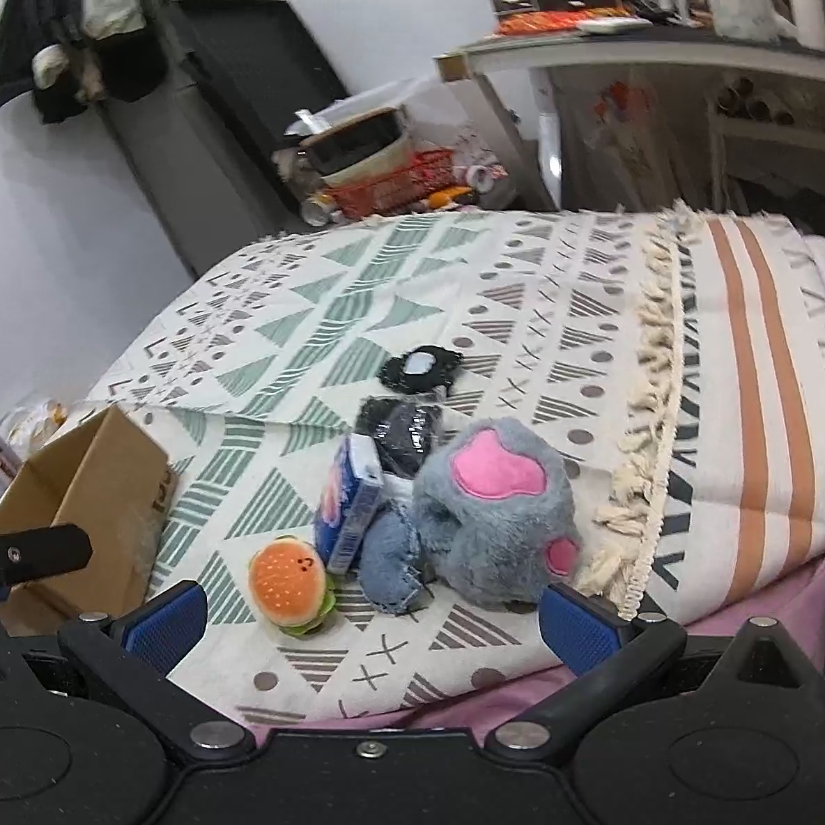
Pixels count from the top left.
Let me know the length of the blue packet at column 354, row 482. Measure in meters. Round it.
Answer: Looks like 0.08 m.
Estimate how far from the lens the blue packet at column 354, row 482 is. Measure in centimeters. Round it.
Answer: 28 cm or so.
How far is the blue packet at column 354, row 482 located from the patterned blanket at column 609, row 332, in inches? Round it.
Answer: Roughly 10 in.
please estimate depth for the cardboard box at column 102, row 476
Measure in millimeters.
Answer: Depth: 363 mm.
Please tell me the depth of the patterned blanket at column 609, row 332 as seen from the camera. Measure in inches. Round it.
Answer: Somewhere near 15 in.
